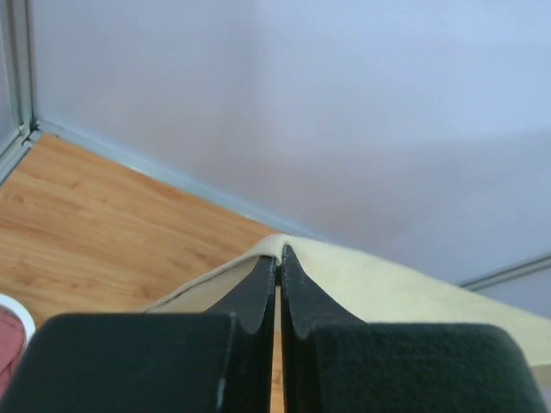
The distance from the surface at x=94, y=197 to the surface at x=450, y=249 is 84.6 cm.
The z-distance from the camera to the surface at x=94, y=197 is 64.8 cm.
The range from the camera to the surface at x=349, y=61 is 50.7 cm.
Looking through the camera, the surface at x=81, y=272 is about 57.7 cm away.
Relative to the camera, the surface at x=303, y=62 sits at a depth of 51.6 cm.
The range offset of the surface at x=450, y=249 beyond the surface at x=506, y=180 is 21.3 cm.
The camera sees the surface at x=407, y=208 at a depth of 76.0 cm.
